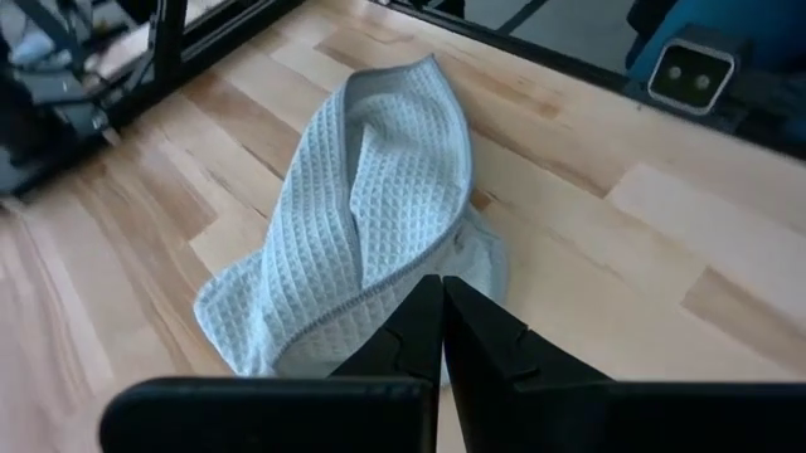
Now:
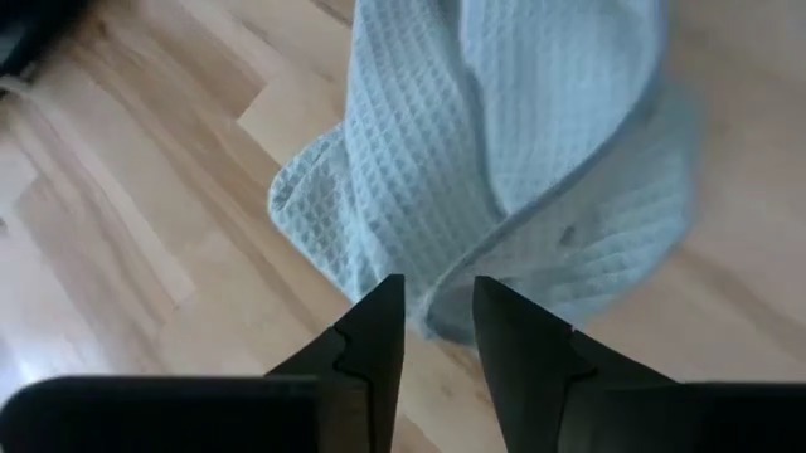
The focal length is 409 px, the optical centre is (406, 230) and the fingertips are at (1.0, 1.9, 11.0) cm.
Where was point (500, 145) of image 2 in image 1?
[370, 265]
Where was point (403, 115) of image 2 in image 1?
[302, 241]
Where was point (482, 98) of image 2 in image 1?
[359, 233]
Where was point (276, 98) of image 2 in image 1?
[223, 227]
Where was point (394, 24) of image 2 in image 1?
[312, 183]
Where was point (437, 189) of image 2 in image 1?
[320, 295]
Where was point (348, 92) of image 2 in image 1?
[270, 224]
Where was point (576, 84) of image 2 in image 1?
[419, 227]
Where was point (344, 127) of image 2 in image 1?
[264, 249]
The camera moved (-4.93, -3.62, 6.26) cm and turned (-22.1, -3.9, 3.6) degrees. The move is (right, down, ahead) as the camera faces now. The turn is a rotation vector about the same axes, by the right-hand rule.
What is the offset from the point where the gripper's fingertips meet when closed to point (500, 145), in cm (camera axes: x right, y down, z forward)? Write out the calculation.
Match in image 1: (370, 265)
Lens distortion: small
Corrected for the turn = (370, 265) rotated by (22.1, 3.9, -3.6) degrees = (395, 105)
Disparity in x = 395 - 500 = -105 px
Pixels from centre = 395 - 406 = -11 px
Depth = (focal length × move right - pixels from centre × move ahead) / disparity = (409 × (-4.93) - (-11) × 6.26) / (-105) = (-2016.37 - (-68.86)) / (-105) = -1947.51 / (-105) = 18.5 cm
Right of the camera = (x - centre x) × depth / focal length = (500 - 406) × 18.5 / 409 = 4.3 cm
Down from the camera = (y - centre y) × depth / focal length = (145 - 230) × 18.5 / 409 = -3.8 cm
Offset = (right, down, depth) - fingertips = (4.3, -3.8, 18.5) - (1.0, 1.9, 11.0) = (3.3, -5.7, 7.5) cm
Between the fingers? no
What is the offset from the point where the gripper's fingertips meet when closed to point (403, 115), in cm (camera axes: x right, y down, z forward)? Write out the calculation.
Match in image 1: (302, 241)
Lens distortion: small
Corrected for the turn = (302, 241) rotated by (22.1, 3.9, -3.6) degrees = (322, 84)
Disparity in x = 322 - 403 = -81 px
Pixels from centre = 322 - 406 = -84 px
Depth = (focal length × move right - pixels from centre × move ahead) / disparity = (409 × (-4.93) - (-84) × 6.26) / (-81) = (-2016.37 - (-525.84)) / (-81) = -1490.53 / (-81) = 18.4 cm
Right of the camera = (x - centre x) × depth / focal length = (403 - 406) × 18.4 / 409 = -0.1 cm
Down from the camera = (y - centre y) × depth / focal length = (115 - 230) × 18.4 / 409 = -5.2 cm
Offset = (right, down, depth) - fingertips = (-0.1, -5.2, 18.4) - (1.0, 1.9, 11.0) = (-1.1, -7.1, 7.4) cm
Between the fingers? no
